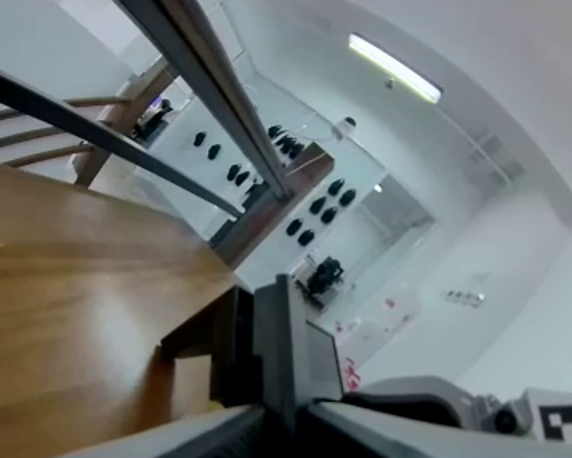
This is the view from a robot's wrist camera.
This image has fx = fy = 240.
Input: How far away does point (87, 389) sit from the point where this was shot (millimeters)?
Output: 91 millimeters.
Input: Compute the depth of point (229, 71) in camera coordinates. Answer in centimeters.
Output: 43.2 centimeters.
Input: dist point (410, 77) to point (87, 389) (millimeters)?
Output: 3139 millimeters.
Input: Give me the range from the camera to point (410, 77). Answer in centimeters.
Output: 230.7 centimeters.
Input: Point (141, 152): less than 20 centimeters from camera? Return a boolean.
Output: False
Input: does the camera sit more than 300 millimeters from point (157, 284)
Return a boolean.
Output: False
